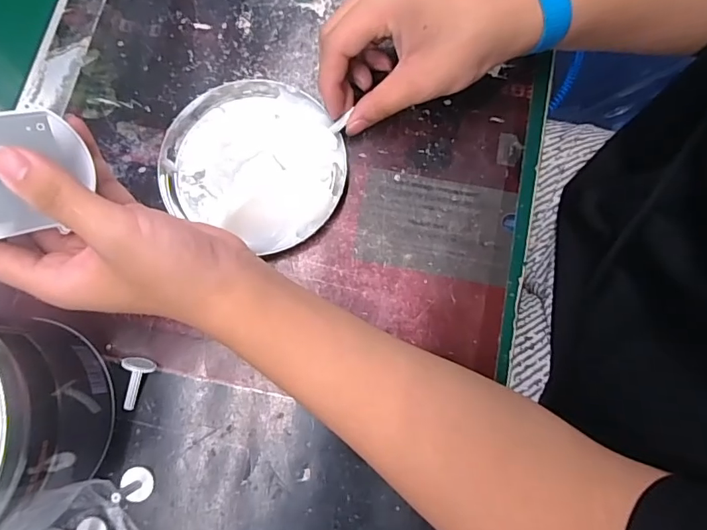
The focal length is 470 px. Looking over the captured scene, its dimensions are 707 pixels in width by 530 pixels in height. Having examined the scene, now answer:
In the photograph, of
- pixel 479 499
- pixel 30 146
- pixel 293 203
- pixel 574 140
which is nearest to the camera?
pixel 30 146

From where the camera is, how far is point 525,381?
0.458m

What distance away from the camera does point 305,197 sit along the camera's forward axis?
32.6cm

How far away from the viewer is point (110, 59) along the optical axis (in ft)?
1.150

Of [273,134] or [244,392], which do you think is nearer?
[244,392]

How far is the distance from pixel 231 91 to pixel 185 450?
25.2cm

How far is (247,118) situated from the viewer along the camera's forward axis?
343 mm

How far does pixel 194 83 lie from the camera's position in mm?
347

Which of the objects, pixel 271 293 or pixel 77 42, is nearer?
pixel 271 293

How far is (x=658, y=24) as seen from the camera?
32.3 cm

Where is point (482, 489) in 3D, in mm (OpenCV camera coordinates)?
(65, 114, 240)

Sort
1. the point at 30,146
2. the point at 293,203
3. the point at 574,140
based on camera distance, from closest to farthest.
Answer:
the point at 30,146 → the point at 293,203 → the point at 574,140

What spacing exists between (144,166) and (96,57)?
0.332 ft

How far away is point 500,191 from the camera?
1.098 ft

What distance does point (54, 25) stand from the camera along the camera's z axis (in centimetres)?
35.5

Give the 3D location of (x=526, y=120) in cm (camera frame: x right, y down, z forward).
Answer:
(12.6, -10.6, 34.8)

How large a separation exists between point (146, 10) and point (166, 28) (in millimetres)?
24

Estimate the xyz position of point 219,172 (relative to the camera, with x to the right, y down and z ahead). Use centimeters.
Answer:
(-9.8, -6.7, 33.5)

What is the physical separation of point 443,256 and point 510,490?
14.8cm

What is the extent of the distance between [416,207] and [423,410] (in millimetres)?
146

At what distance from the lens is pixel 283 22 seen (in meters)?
0.359

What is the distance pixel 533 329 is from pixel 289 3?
0.378m
